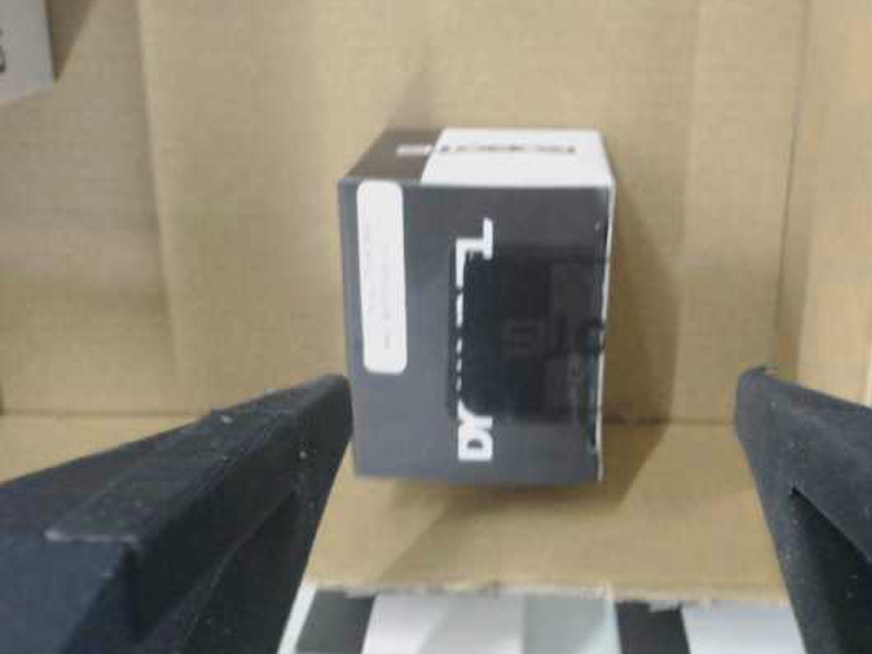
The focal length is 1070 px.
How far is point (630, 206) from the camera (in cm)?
23.4
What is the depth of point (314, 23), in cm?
22.2
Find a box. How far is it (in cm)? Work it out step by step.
Pixel: (478, 229)
Opposite edges: (345, 306), (605, 306)
Span in pixels = 605 − 345 = 260 px
Actual span ≈ 4.6 cm
Distance = focal length × actual span / span in pixels = 1070 × 4.6 / 260 = 18.9 cm
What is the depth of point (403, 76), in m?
0.225
